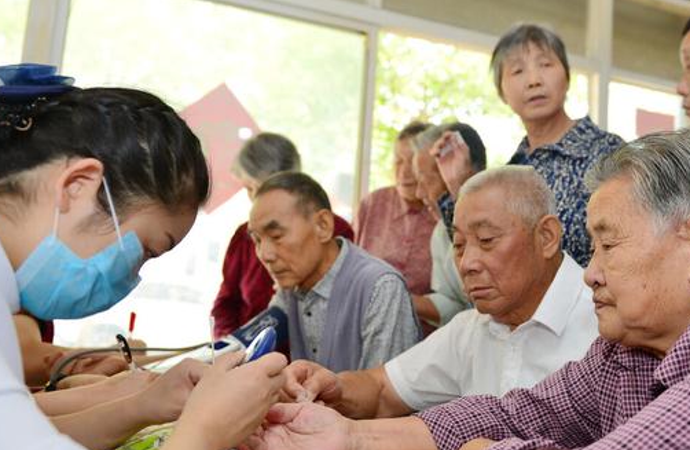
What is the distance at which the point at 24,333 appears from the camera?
6.63 ft

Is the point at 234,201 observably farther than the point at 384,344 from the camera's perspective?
Yes

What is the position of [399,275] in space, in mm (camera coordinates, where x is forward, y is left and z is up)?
(2430, -193, -180)

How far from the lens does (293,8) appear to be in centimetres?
403

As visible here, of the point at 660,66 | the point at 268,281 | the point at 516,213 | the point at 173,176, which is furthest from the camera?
the point at 660,66

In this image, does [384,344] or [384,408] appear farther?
[384,344]

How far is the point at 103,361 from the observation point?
80.2 inches

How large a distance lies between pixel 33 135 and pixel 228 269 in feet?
7.60

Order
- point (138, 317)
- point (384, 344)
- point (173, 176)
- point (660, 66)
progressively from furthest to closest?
point (660, 66) → point (138, 317) → point (384, 344) → point (173, 176)

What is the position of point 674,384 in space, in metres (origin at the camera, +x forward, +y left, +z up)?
(1.03, -0.50, -0.24)

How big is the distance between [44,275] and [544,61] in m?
2.02

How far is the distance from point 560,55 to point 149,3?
2264 mm

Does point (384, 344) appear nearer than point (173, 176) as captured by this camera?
No

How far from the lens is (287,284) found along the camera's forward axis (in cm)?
259

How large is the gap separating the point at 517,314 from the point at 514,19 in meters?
3.42

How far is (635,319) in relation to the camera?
1137 mm

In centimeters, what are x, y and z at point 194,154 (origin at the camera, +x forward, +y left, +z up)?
(107, 23, 11)

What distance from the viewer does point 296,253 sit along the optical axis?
2.56 metres

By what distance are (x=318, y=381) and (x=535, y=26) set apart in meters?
1.64

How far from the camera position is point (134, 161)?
0.99m

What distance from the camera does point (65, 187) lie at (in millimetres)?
944

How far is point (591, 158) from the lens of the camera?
224 cm

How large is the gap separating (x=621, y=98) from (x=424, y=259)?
276cm
